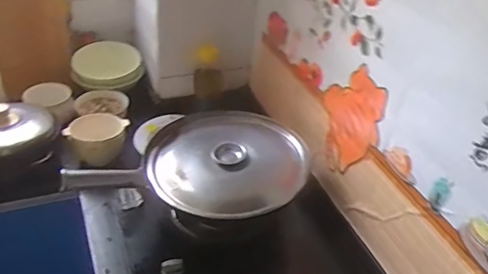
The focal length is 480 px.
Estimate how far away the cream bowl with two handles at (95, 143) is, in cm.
121.7
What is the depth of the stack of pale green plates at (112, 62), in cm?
141.9
